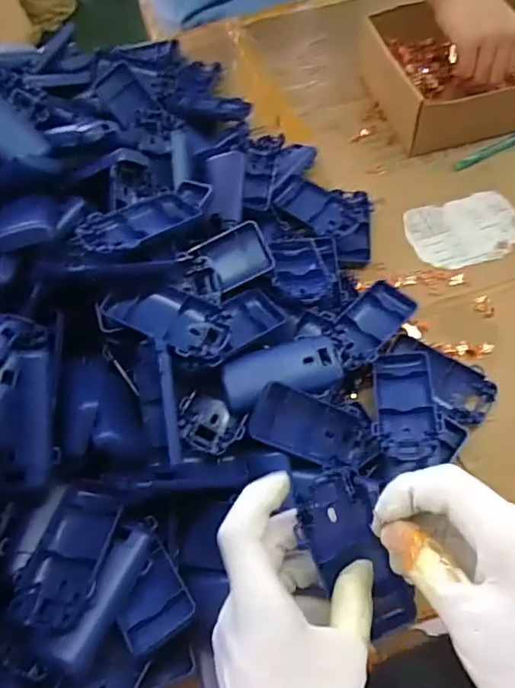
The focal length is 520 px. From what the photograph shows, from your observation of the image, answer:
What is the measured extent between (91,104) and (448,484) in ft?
1.61

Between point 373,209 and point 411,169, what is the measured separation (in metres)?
0.09

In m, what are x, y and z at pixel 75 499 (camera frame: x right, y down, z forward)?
(-0.128, 0.109, 0.369)

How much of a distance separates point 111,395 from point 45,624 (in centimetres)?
15.2

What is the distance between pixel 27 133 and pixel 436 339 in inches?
15.40

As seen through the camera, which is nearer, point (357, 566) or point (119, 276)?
point (357, 566)

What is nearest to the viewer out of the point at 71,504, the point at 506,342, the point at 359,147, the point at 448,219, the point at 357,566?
the point at 357,566

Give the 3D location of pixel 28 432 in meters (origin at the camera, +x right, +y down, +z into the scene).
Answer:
(-0.149, 0.057, 0.341)

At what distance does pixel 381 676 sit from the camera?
474 mm

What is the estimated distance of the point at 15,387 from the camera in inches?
13.14

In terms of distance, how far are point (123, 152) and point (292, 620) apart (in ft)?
1.19

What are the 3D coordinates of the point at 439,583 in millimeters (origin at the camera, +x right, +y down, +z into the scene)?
(88, 116, 255)

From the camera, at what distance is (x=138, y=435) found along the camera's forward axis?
1.260ft

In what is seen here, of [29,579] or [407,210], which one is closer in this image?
[29,579]

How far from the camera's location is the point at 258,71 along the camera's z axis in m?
0.69

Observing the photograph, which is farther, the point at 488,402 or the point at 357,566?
the point at 488,402

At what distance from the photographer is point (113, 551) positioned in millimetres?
348

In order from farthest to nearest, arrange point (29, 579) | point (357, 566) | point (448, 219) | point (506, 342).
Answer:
1. point (448, 219)
2. point (506, 342)
3. point (29, 579)
4. point (357, 566)

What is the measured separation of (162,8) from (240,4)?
0.14 metres

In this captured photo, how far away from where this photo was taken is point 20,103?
457mm

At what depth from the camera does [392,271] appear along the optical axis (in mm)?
515

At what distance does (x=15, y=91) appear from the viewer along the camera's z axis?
45.4cm

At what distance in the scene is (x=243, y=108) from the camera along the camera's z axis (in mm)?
592
